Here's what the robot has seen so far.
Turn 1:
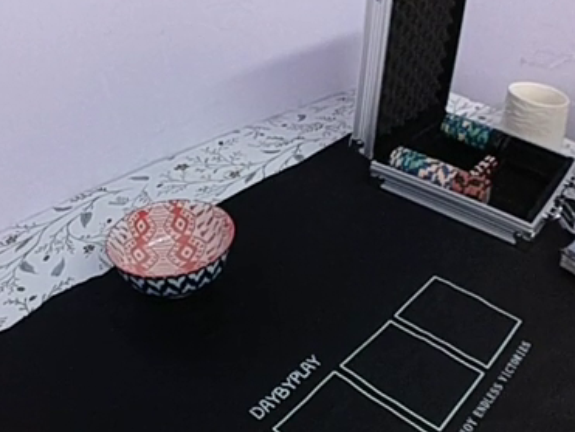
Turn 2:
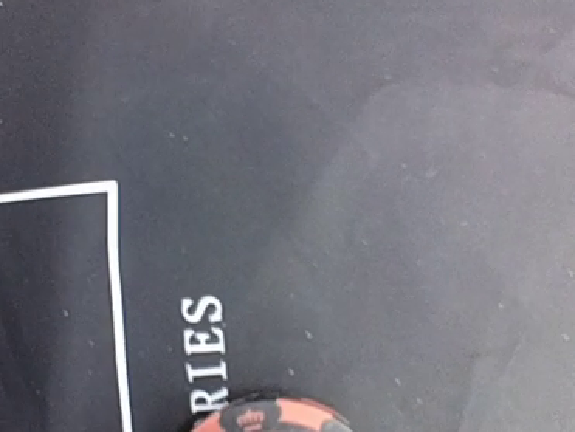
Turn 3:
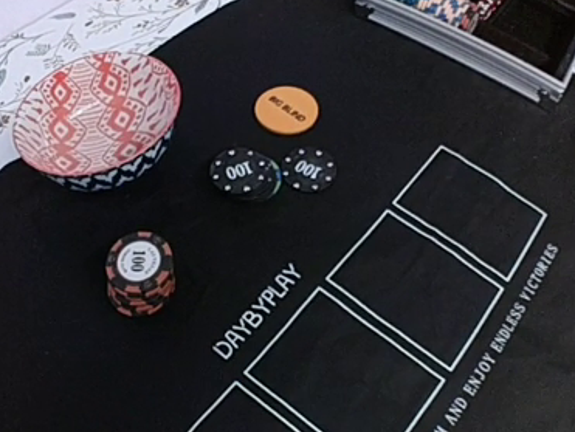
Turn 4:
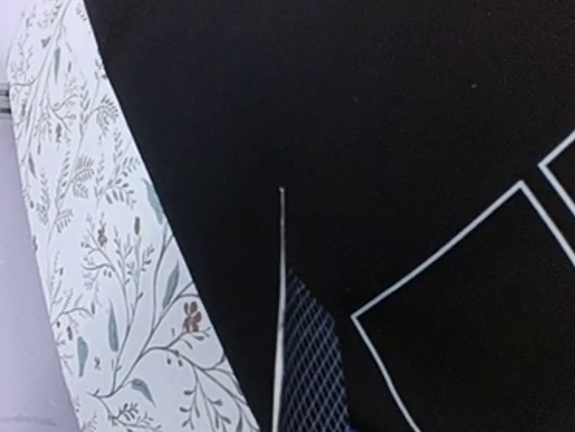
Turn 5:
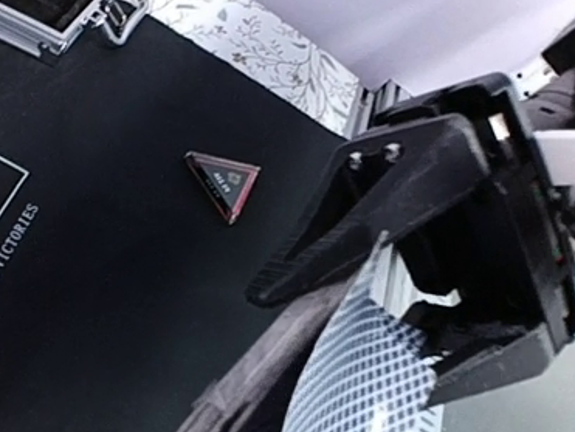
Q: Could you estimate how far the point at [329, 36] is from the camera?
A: It's about 72.2 centimetres away.
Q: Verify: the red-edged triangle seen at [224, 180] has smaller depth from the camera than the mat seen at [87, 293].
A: no
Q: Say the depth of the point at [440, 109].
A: Somewhere near 17.3 centimetres.
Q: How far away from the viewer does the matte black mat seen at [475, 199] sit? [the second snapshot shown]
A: Somewhere near 9.8 centimetres.
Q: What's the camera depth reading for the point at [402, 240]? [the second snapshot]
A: The camera is 9.6 centimetres from the point at [402, 240].
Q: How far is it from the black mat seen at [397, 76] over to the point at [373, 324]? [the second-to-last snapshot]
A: About 8.0 centimetres.
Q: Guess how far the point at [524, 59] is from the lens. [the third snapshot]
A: It's about 43.7 centimetres away.
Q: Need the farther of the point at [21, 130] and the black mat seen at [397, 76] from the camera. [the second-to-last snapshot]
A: The point at [21, 130] is farther.
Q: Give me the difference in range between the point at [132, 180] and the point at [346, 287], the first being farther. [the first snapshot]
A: 17.7 centimetres.
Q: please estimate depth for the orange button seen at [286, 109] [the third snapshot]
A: About 40.1 centimetres.
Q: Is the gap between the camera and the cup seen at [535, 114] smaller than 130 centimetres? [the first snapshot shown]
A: yes
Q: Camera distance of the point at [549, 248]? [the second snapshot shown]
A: 9.7 centimetres.
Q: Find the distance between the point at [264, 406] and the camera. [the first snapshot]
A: 37.4 centimetres or so.
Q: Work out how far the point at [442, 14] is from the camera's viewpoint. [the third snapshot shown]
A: Around 43.2 centimetres.
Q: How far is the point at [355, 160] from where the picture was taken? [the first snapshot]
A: That's 68.0 centimetres.
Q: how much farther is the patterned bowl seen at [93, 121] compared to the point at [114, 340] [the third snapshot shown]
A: Roughly 8.1 centimetres farther from the camera.
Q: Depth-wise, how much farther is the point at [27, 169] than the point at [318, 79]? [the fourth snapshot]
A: By about 25.4 centimetres.
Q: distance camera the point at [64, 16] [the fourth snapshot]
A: Around 38.1 centimetres.
